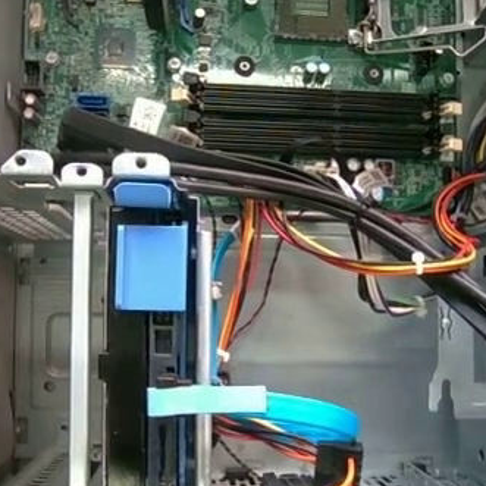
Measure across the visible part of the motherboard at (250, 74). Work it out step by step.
Real size ≈ 24.3 cm
Edges: (25, 74), (457, 74)
Size in pixels = 457 - 25 = 432 px
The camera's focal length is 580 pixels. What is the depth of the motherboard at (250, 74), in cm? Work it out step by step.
Depth = focal length × real size / size in pixels = 580 × 24.3 / 432 = 32.6 cm
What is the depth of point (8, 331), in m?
0.309
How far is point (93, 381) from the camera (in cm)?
18.4
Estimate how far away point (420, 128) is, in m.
0.331
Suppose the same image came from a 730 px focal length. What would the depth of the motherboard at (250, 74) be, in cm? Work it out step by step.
Depth = focal length × real size / size in pixels = 730 × 24.3 / 432 = 41.1 cm
